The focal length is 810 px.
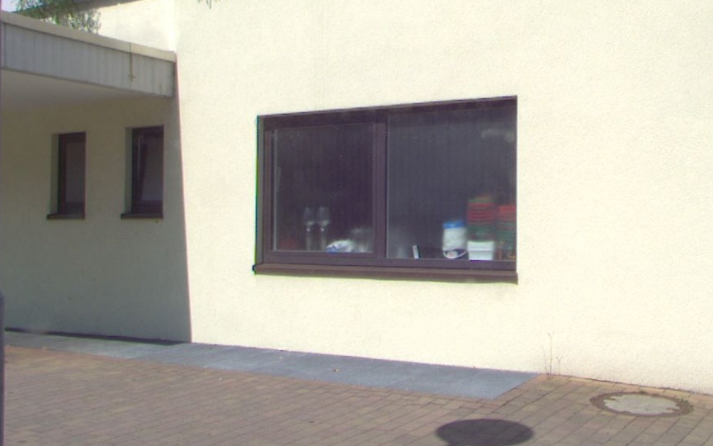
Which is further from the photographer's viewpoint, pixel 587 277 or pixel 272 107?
pixel 272 107

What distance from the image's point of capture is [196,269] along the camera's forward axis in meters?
9.07

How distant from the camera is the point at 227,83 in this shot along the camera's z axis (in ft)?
29.1

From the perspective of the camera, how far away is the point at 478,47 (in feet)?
23.3

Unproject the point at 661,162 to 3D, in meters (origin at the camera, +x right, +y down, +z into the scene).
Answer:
(2.44, -0.46, 6.26)

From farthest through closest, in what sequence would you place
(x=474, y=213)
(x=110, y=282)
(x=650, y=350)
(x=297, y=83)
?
(x=110, y=282), (x=297, y=83), (x=474, y=213), (x=650, y=350)

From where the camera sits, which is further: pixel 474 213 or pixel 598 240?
pixel 474 213

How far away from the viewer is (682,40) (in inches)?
242

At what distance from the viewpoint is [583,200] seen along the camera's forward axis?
660 centimetres

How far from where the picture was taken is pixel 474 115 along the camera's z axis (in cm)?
730

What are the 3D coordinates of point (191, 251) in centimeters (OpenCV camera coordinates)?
(-177, 29, 911)

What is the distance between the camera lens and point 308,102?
8.23 metres

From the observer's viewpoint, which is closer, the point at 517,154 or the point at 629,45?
the point at 629,45

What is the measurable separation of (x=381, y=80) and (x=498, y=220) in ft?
5.66

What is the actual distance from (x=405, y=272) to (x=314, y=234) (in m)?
1.44

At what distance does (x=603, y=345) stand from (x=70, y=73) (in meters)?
5.51

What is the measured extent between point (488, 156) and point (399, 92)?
1.06 metres

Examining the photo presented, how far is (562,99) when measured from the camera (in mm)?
6725

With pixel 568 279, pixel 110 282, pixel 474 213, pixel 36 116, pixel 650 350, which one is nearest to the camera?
pixel 650 350

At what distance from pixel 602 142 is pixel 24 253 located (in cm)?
752

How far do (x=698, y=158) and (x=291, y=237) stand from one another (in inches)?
185

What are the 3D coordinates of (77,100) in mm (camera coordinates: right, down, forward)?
(-3277, -1406, 10009)

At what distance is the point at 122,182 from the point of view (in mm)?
9759
